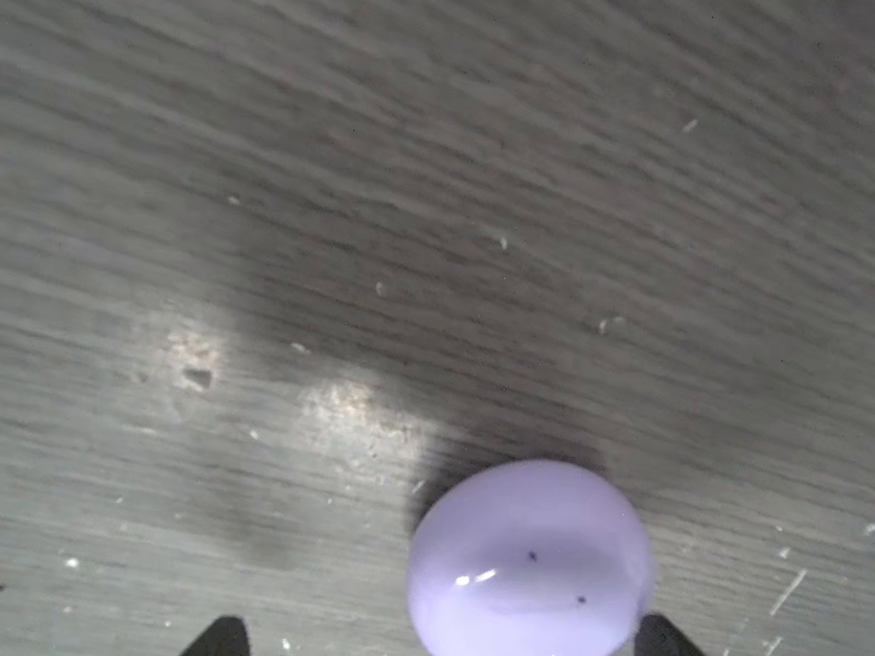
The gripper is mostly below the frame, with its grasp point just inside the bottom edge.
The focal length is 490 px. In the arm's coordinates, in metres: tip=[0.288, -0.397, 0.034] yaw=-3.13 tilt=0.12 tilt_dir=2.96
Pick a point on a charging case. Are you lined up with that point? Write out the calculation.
Charging case: pixel (527, 570)
Spot straight below the gripper: (429, 644)
Error right in the image: about 0.016 m
Error up in the image: about 0.020 m
Image right, in the arm's axes = (cos(yaw), sin(yaw)) = (cos(-3.13), sin(-3.13)) = (-1.000, -0.012)
Image up, in the arm's axes = (-sin(yaw), cos(yaw)) = (0.012, -1.000)
Move = error right * image right + error up * image up = 0.016 * (-1.000, -0.012) + 0.020 * (0.012, -1.000) = (-0.016, -0.020) m
Target = tip + move = (0.288, -0.397) + (-0.016, -0.020) = (0.272, -0.417) m
Distance to move = sqrt((-0.016)^2 + (-0.020)^2) = 0.026 m
Lined up (within 0.02 m)? 0.026 >= 0.02, so no
